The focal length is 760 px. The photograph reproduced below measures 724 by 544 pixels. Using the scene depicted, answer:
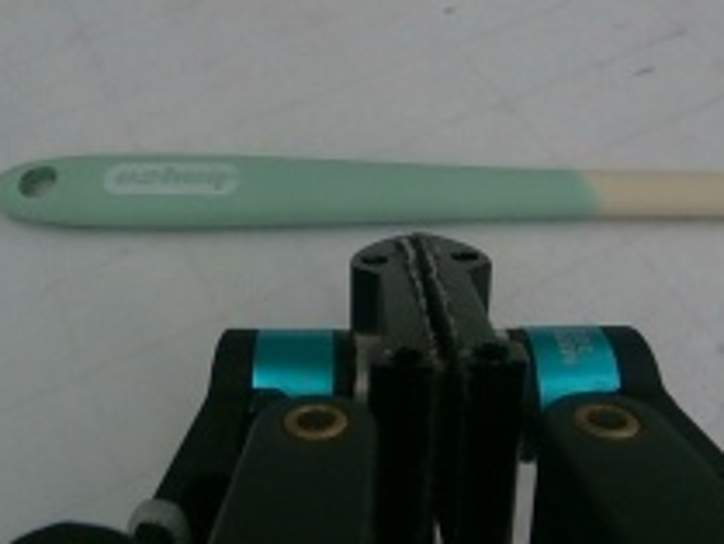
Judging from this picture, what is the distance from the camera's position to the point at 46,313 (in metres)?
0.128

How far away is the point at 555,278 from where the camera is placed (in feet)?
0.442

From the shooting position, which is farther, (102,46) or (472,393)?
(102,46)

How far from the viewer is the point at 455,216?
0.138m

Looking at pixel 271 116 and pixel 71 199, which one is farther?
pixel 271 116

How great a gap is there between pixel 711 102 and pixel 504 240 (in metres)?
0.059

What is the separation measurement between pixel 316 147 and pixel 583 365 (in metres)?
0.083

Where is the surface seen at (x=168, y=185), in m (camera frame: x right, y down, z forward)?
(-0.035, -0.016, 0.134)

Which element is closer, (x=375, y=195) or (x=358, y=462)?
(x=358, y=462)

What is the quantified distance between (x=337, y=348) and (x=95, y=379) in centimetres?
5.6

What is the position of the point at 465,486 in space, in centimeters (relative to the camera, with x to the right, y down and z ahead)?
(1.1, 2.2, 7.8)

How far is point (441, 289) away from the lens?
89 mm

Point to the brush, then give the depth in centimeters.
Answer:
(296,188), 13.5 centimeters

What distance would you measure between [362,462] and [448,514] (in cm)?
2.1

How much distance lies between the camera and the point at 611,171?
0.143 metres

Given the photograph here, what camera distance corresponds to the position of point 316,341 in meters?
0.085

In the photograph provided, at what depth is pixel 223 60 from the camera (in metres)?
0.163

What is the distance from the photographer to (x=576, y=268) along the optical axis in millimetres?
136
